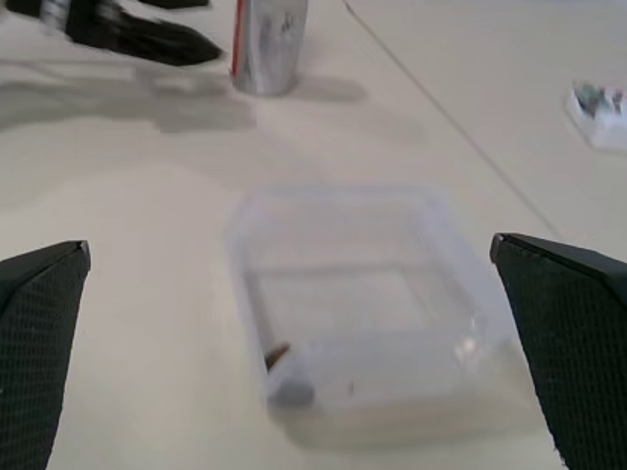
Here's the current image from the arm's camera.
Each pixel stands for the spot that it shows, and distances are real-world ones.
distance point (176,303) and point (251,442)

8.0 centimeters

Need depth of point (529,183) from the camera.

42.3 centimeters

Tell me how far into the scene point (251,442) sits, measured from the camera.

24.0 centimeters

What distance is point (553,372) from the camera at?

8.9 centimeters

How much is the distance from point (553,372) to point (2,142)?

37.2 centimeters

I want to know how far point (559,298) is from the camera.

8.9 centimeters

